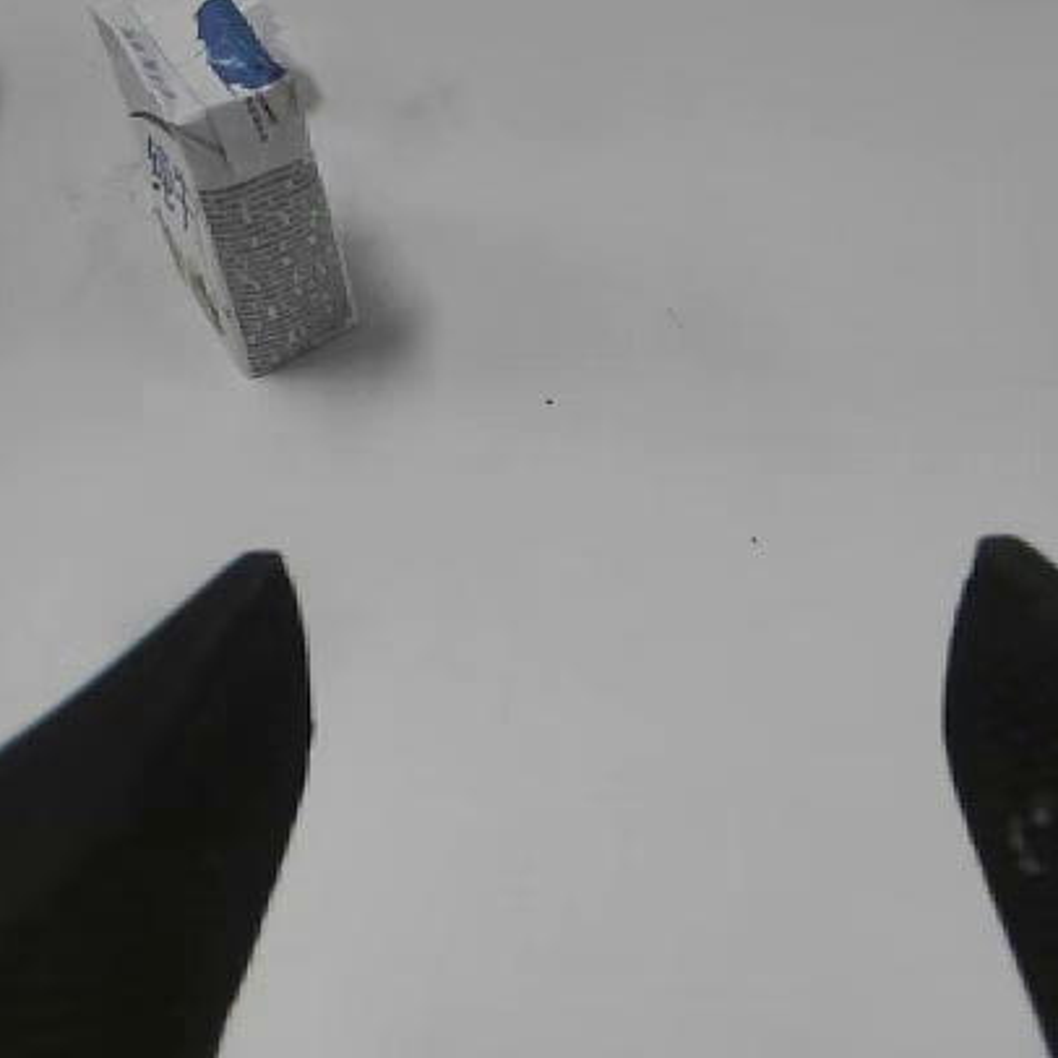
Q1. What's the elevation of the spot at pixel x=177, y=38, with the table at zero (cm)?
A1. 10 cm.

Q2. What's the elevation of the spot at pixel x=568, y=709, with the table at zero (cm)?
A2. 0 cm.

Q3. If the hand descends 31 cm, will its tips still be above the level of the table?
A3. No.

